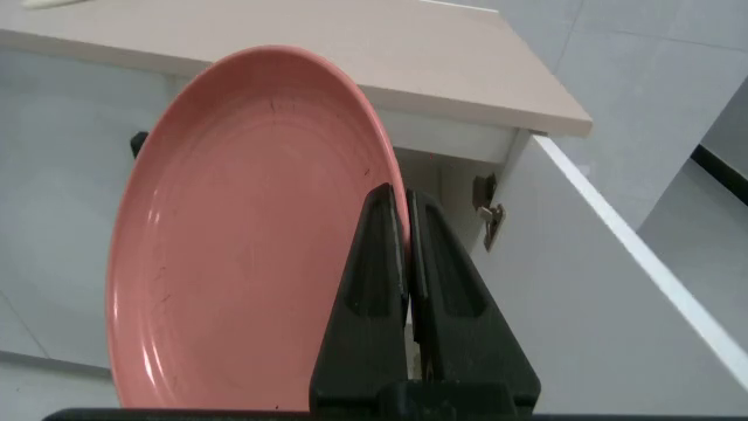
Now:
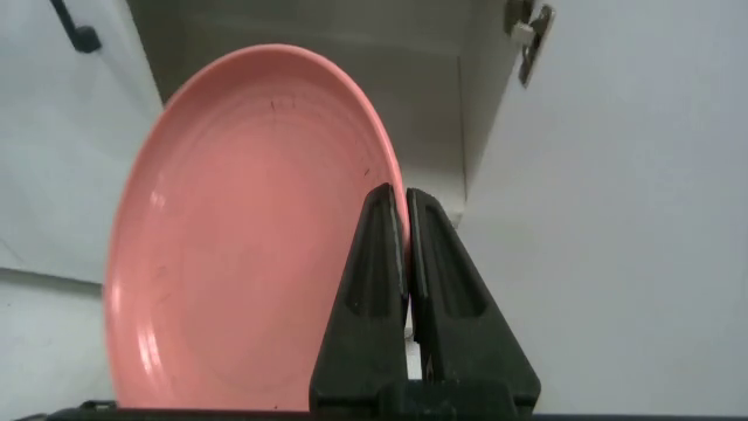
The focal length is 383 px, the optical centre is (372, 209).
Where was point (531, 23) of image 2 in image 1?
[491, 208]
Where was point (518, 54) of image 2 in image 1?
[483, 224]
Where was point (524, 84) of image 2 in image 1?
[487, 250]
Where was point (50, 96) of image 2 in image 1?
[104, 233]
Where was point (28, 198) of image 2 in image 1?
[64, 302]
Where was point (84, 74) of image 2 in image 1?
hidden
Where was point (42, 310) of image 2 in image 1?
[50, 390]
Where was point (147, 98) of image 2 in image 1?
hidden
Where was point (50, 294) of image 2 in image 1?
[58, 373]
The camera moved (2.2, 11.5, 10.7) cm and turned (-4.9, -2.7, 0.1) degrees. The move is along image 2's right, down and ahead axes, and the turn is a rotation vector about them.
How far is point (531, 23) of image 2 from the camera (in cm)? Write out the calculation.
In image 1: (491, 208)
Lens distortion: small
With the camera's turn undone = (491, 208) rotated by (4.9, 2.7, -0.1) degrees = (512, 175)
Parallax in y = 175 − 23 = 152 px
Pixels from centre = 175 − 209 = -34 px
Depth = (focal length × move down − pixels from centre × move ahead) / parallax = (383 × 11.5 − (-34) × 10.7) / 152 = (4404.5 − (-363.8)) / 152 = 4768.3 / 152 = 31.4 cm
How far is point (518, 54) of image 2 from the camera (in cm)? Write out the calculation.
In image 1: (483, 224)
Lens distortion: small
With the camera's turn undone = (483, 224) rotated by (4.9, 2.7, -0.1) degrees = (503, 191)
Parallax in y = 191 − 54 = 137 px
Pixels from centre = 191 − 209 = -18 px
Depth = (focal length × move down − pixels from centre × move ahead) / parallax = (383 × 11.5 − (-18) × 10.7) / 137 = (4404.5 − (-192.6)) / 137 = 4597.1 / 137 = 33.6 cm
